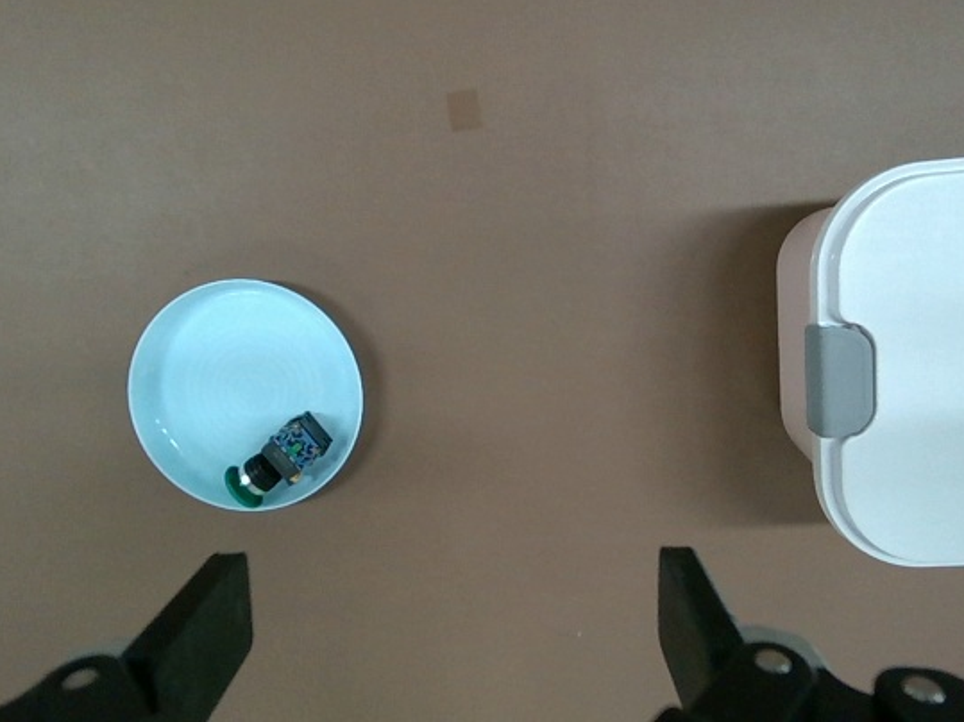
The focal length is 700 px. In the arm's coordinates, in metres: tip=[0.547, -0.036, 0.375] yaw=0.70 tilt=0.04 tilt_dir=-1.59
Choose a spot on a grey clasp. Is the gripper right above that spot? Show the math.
Grey clasp: at (837, 381)
Where the gripper would land: (504, 321)
Error right in the picture ≈ 0.194 m
Error up in the picture ≈ -0.017 m
Picture right, in the arm's axes = (cos(yaw), sin(yaw)) = (cos(0.70), sin(0.70)) = (0.765, 0.644)
Picture up, in the arm's axes = (-sin(yaw), cos(yaw)) = (-0.644, 0.765)
Move = error right · picture right + error up · picture up = 0.194 · (0.765, 0.644) + (-0.017) · (-0.644, 0.765) = (0.159, 0.112) m
Target = tip + move = (0.547, -0.036) + (0.159, 0.112) = (0.706, 0.076) m
Length of the move = √(0.159² + 0.112²) = 0.194 m
Lined up (within 0.02 m)? 0.194 ≥ 0.02, so no
